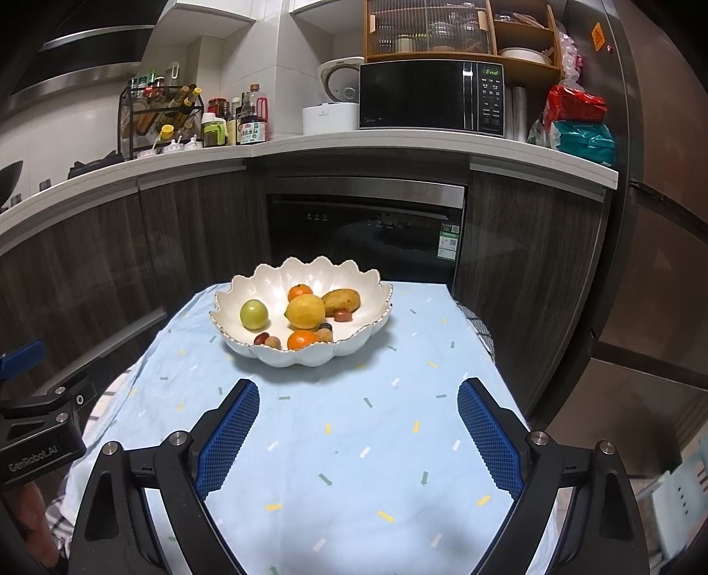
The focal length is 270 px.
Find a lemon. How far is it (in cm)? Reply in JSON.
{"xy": [305, 310], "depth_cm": 40.5}
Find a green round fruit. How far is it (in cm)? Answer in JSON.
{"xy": [254, 312], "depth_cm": 40.6}
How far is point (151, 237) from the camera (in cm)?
51.4
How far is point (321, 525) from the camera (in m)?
0.17
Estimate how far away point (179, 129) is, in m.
0.71
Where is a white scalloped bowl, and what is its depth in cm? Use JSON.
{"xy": [269, 286], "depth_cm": 49.9}
